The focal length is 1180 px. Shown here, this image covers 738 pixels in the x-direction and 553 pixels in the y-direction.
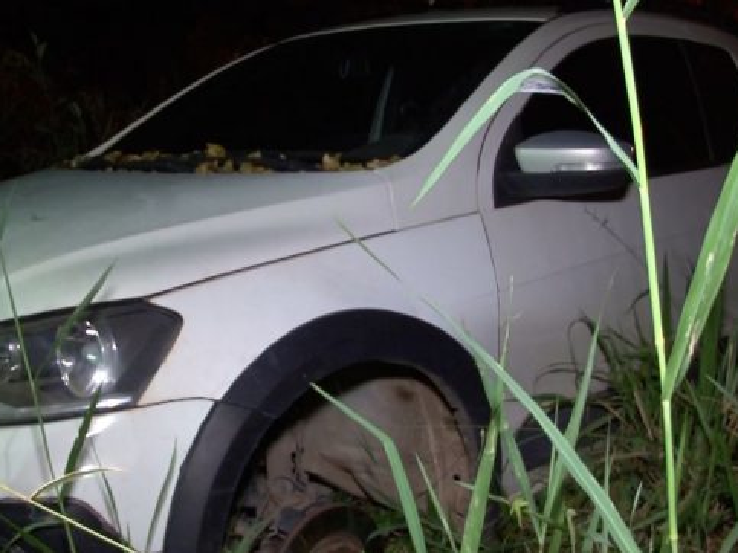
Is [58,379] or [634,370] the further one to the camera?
[634,370]

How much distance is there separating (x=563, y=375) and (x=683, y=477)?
0.53 metres

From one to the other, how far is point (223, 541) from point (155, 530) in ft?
0.53

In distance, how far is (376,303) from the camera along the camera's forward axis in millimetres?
2717

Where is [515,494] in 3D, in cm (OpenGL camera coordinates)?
(38, -57, -307)

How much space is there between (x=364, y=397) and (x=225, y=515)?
0.54 metres

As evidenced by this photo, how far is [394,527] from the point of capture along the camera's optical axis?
2.60 m

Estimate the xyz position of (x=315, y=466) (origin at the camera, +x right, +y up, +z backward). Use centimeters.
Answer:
(-12, -43, -270)

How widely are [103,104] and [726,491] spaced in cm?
468

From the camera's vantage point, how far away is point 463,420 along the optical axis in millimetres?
2913

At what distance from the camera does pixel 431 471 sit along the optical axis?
2907 mm

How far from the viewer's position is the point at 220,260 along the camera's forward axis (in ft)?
8.29

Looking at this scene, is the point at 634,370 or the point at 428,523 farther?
the point at 634,370

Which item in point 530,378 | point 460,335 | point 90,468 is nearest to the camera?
point 460,335

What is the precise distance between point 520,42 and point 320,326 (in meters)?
1.34

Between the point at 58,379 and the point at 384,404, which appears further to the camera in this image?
the point at 384,404

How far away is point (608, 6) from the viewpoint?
3843 millimetres

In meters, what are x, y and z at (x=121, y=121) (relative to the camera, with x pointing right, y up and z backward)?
(-1.42, 0.89, -6.87)

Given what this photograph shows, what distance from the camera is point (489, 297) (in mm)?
2995

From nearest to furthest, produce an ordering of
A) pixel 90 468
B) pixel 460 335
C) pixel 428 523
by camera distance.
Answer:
pixel 460 335 → pixel 90 468 → pixel 428 523

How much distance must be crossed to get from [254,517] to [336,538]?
19cm

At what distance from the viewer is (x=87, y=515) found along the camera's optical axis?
87.8 inches

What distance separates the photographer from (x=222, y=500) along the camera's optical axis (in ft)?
7.68
